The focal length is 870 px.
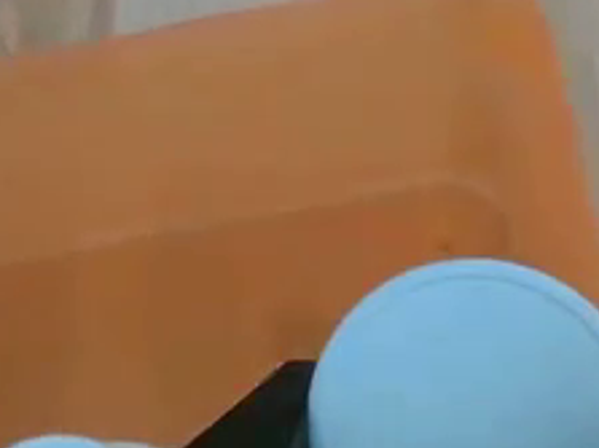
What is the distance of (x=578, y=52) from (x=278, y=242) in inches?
3.61

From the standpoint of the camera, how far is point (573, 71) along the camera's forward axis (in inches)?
8.66

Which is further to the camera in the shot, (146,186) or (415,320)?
(146,186)

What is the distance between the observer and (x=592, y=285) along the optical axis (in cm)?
19.5

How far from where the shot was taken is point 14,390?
8.58 inches

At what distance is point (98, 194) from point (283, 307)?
6.1cm

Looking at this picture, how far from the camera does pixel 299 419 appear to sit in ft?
0.288

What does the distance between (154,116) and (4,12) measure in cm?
6.5

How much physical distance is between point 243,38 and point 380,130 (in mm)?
50

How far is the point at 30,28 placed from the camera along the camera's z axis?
266 millimetres

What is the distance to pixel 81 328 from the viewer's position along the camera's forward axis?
0.724ft

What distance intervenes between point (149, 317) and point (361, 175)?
0.206 ft

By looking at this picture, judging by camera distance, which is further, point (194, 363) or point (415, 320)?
point (194, 363)

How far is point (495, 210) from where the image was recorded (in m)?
0.209

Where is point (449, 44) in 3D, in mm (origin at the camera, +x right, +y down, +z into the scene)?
(40, -48, 232)

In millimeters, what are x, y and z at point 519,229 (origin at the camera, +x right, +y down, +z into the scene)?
(53, 1, 205)

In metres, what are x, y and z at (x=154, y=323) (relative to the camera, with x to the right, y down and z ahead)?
(-0.034, 0.024, 0.217)

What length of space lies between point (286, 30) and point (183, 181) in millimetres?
51

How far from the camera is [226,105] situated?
0.784 ft

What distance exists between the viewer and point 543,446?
0.085 meters
